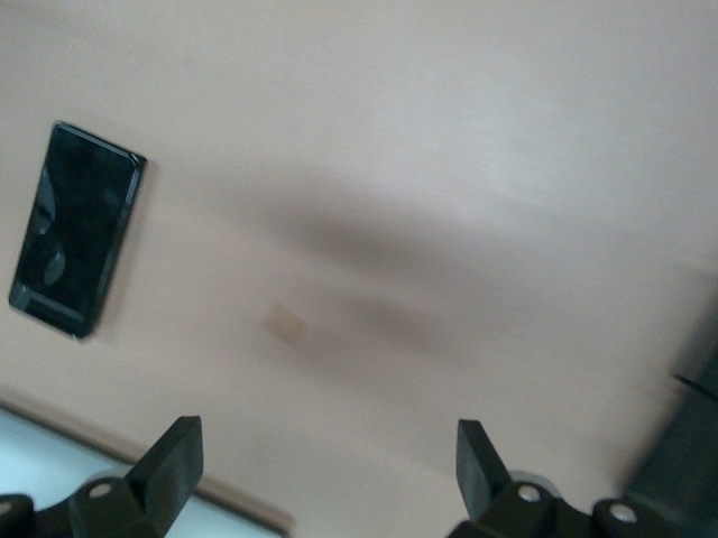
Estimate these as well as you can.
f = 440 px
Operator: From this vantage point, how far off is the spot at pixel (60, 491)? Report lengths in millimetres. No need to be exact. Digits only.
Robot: 385
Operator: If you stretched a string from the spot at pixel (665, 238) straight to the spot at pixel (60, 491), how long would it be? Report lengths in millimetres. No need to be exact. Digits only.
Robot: 533
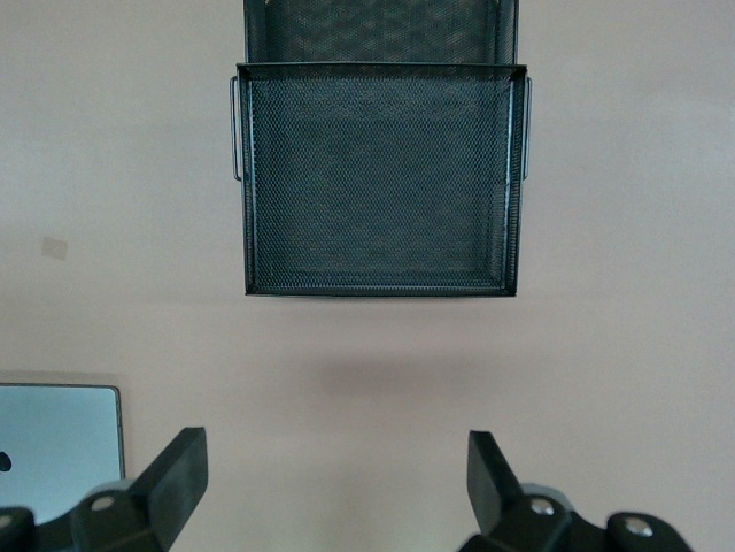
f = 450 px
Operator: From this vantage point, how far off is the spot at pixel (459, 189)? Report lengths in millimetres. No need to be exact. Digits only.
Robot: 536
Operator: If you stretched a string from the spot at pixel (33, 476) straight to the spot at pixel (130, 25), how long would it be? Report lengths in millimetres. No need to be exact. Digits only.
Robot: 586
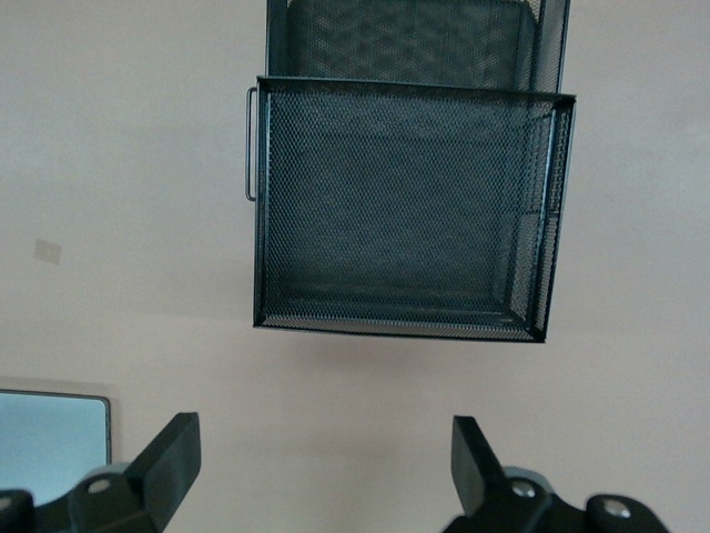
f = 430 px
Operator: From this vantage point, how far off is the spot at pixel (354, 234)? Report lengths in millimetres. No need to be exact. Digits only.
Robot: 494
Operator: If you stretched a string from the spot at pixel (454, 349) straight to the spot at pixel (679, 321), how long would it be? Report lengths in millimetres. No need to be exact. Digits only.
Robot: 275
